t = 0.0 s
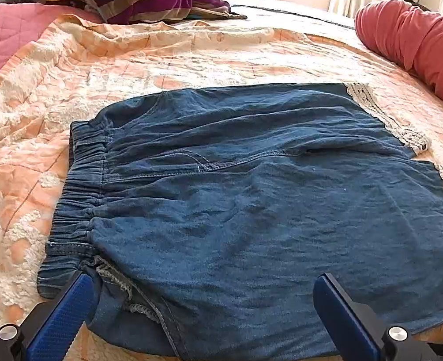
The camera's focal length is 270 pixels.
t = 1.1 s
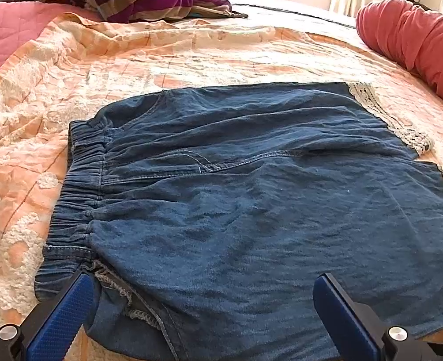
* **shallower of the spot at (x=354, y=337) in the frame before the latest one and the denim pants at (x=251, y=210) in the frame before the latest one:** The spot at (x=354, y=337) in the frame before the latest one.
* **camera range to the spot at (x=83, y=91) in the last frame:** 37.1 centimetres.
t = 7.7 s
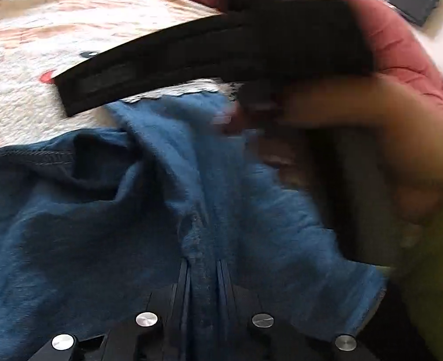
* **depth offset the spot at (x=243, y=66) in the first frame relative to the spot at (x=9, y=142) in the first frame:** 22.1 centimetres.
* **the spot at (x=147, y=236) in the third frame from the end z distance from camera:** 17.2 centimetres.
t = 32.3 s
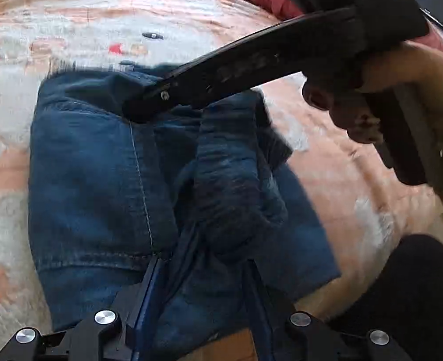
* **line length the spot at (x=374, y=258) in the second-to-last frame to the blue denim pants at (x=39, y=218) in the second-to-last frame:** 16.5 centimetres.
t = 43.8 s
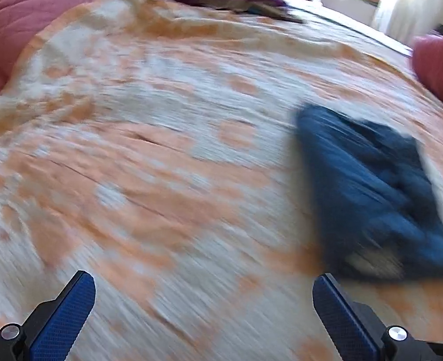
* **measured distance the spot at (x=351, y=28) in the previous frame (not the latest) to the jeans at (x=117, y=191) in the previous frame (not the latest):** 13.0 centimetres.
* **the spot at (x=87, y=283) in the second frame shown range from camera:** 9.8 centimetres.
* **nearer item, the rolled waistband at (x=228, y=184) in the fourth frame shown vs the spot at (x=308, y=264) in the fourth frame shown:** The rolled waistband at (x=228, y=184) in the fourth frame shown.
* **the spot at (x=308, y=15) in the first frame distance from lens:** 117.7 centimetres.
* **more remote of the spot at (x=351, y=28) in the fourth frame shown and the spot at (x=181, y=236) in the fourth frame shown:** The spot at (x=181, y=236) in the fourth frame shown.
